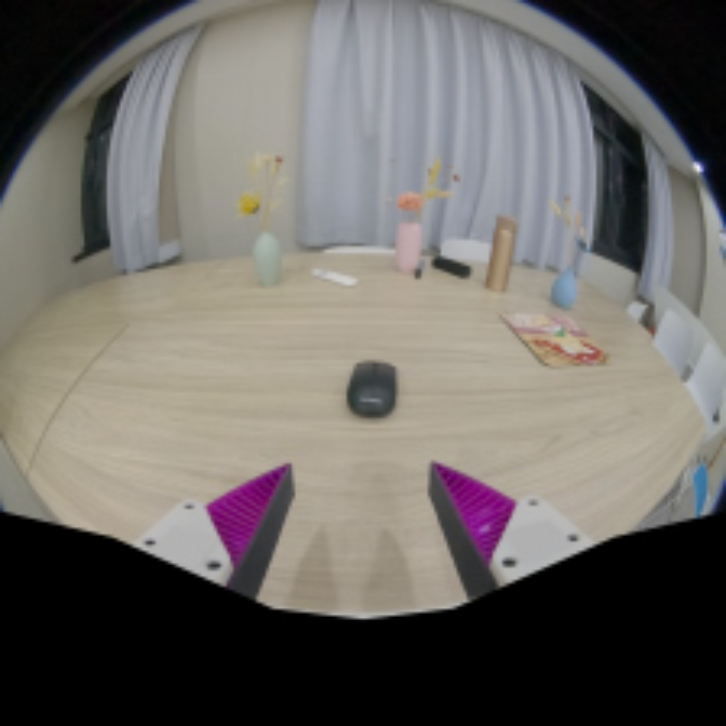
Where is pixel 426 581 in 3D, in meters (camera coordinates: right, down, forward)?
(0.052, 0.182, 0.176)

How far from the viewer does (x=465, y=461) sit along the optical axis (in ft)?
0.924

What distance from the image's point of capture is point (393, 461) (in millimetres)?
282

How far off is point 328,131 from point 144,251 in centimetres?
106.7

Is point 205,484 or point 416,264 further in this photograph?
point 416,264

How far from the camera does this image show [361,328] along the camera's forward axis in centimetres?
50.6

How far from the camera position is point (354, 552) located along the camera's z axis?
7.91 inches

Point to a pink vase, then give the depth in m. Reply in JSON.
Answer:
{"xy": [413, 234], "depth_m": 0.706}

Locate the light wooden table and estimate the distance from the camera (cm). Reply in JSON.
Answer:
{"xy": [196, 406], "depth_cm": 32.7}

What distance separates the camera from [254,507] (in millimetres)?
106

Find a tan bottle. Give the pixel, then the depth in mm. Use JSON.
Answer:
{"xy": [500, 251], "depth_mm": 649}

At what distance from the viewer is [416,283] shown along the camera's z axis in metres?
0.716

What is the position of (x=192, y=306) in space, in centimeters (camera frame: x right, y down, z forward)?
(-40.5, -13.2, 57.8)

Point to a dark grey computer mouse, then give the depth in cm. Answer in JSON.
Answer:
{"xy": [371, 387], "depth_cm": 32.9}

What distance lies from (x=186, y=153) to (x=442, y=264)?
1367 millimetres

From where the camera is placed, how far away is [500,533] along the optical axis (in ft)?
0.260

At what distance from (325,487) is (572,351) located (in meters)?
0.542

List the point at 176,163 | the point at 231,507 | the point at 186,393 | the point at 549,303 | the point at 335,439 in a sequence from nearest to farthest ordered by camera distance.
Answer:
the point at 231,507
the point at 335,439
the point at 186,393
the point at 549,303
the point at 176,163

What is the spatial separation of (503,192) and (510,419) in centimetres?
134.9

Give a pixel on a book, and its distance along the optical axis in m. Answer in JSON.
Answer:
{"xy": [555, 338], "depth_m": 0.514}

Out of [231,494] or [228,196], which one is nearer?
[231,494]

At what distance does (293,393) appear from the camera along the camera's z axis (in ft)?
1.186
